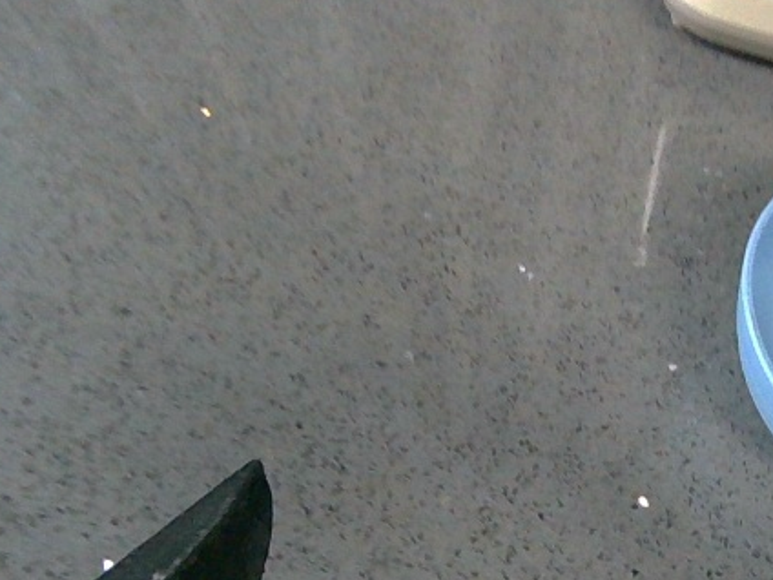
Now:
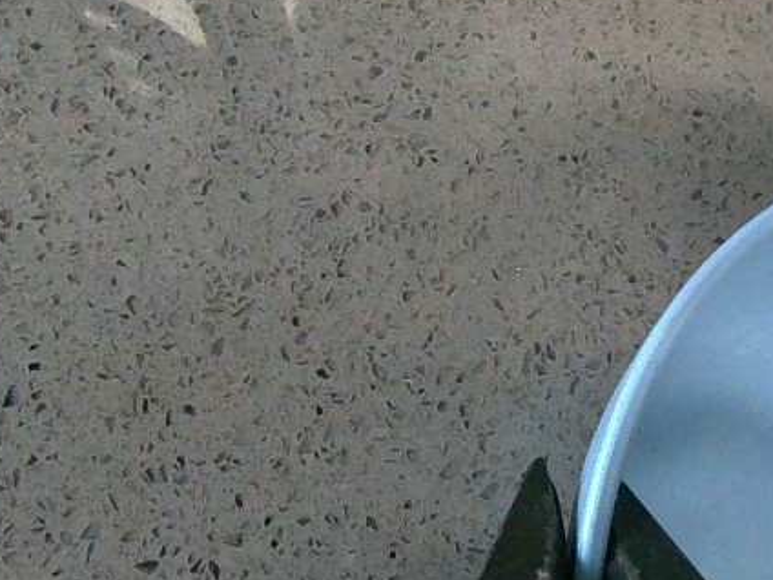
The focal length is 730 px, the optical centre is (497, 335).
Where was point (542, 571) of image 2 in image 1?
on the gripper
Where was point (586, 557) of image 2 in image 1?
on the gripper
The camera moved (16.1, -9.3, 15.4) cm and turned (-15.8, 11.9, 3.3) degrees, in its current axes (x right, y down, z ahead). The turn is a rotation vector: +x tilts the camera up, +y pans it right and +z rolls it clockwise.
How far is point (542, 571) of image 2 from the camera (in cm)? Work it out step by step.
Same point in image 1: it moves with the camera, so can't triangulate
Estimated depth ≈ 7.5 cm
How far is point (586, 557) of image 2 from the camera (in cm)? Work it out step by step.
Same point in image 1: it moves with the camera, so can't triangulate
Estimated depth ≈ 7.9 cm
